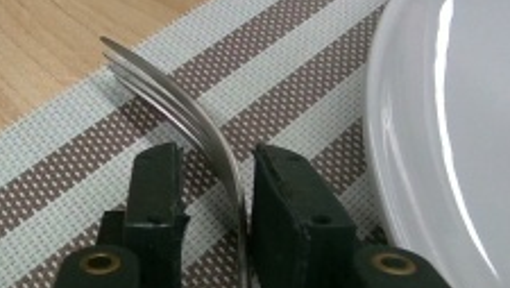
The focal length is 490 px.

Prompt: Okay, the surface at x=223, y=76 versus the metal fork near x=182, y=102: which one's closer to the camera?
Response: The metal fork near x=182, y=102

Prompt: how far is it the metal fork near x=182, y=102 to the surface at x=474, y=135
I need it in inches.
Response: 3.0 inches

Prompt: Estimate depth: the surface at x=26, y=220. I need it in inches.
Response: 4.3 inches

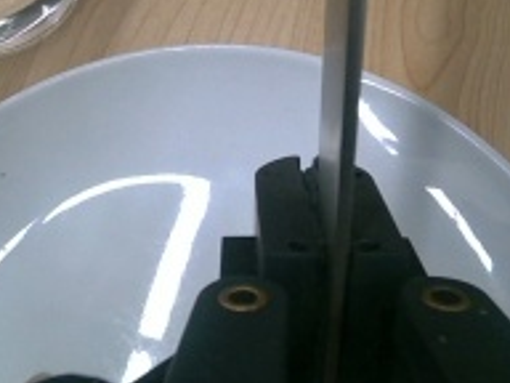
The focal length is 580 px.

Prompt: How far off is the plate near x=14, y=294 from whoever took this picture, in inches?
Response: 6.2 inches

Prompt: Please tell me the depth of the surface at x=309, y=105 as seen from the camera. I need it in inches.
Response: 6.5 inches

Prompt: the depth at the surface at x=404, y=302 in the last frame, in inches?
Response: 2.8 inches

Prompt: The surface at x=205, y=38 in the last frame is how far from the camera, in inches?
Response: 7.8 inches

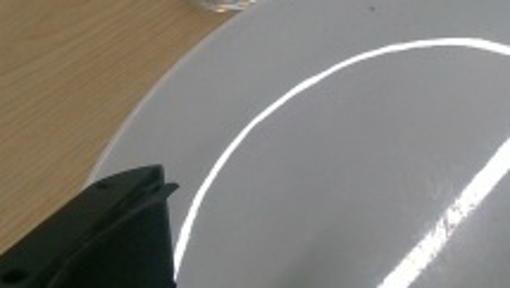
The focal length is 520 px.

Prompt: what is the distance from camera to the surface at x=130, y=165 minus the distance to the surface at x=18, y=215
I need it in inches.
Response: -1.2 inches

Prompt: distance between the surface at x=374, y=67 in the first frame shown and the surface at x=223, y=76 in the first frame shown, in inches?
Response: 1.6 inches

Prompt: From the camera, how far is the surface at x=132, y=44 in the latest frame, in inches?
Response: 8.1 inches

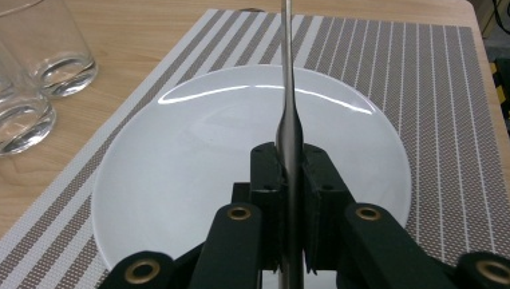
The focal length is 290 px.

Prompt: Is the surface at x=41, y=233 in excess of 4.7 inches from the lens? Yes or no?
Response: Yes

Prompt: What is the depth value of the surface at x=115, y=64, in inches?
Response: 12.5 inches

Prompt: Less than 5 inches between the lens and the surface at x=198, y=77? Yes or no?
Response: No

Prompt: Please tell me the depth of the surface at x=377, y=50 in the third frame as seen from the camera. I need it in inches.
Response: 6.1 inches

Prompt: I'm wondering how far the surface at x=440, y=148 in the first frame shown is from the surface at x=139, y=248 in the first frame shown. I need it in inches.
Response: 3.5 inches

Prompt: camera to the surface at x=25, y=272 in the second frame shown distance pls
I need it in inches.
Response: 6.3 inches

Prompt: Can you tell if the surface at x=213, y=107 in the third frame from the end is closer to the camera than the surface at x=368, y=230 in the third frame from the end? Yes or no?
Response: No

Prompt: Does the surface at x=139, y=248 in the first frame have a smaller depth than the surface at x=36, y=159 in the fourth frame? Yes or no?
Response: Yes

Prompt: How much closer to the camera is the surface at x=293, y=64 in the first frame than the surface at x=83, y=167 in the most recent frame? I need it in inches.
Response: 3.0 inches

